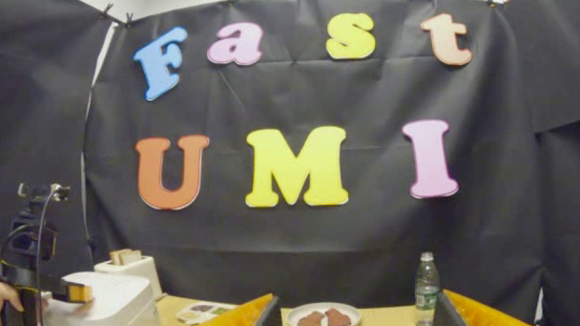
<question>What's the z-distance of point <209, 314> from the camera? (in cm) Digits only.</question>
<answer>77.5</answer>
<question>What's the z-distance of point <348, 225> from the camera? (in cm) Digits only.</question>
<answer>98.3</answer>
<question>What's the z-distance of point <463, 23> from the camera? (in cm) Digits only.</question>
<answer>105.6</answer>
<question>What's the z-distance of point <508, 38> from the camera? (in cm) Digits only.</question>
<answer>98.9</answer>
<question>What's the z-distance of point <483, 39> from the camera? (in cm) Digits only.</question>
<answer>100.6</answer>
